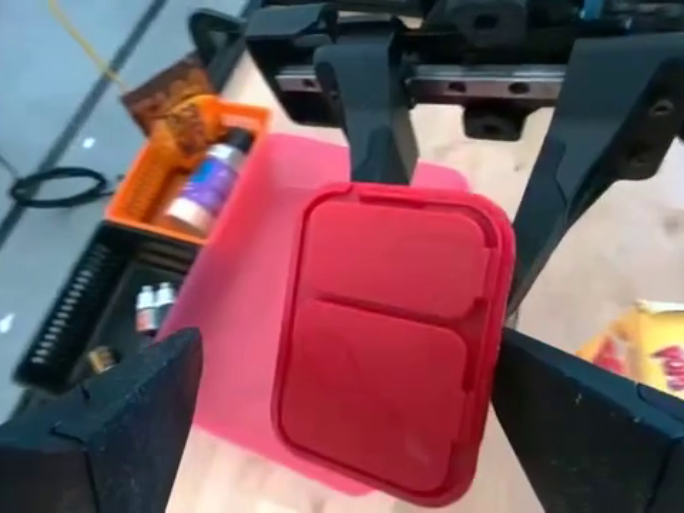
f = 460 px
In the tool frame, the up-or-down offset from the tool line to the red container at (402, 257) is 0.9 in up.
Seen from the camera, the red container at (402, 257) lies at a depth of 3.7 in.
Weighing the orange basket at (150, 187) against the purple-labelled jar at (197, 205), the one closer to the hand is the purple-labelled jar.
